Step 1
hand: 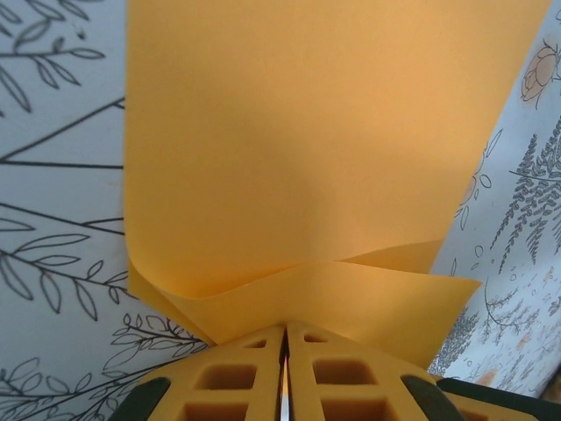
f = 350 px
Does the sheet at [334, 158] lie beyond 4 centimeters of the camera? yes
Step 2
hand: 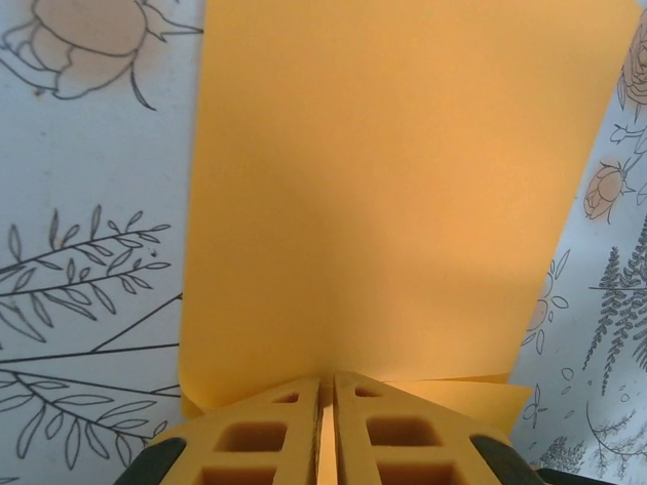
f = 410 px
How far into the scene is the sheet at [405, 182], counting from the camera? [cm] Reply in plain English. Roughly 8.7 centimeters from the viewpoint.
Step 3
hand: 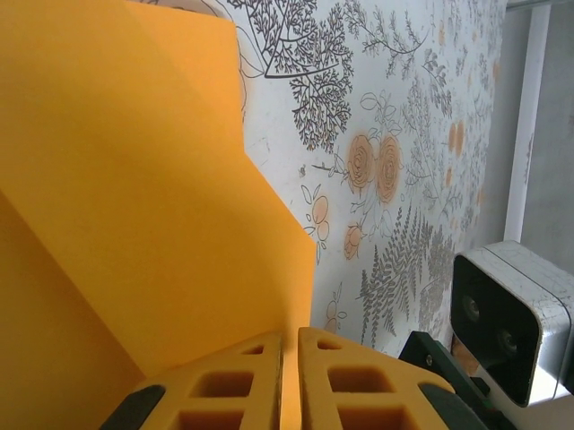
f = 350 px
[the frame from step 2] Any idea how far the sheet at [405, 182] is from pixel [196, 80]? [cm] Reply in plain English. The distance is about 4.6 centimeters.
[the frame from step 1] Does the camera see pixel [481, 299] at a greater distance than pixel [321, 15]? yes
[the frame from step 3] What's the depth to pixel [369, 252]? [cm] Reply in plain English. It's 19.9 centimeters away.
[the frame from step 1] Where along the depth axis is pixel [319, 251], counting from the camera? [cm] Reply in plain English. That's 8.6 centimeters.
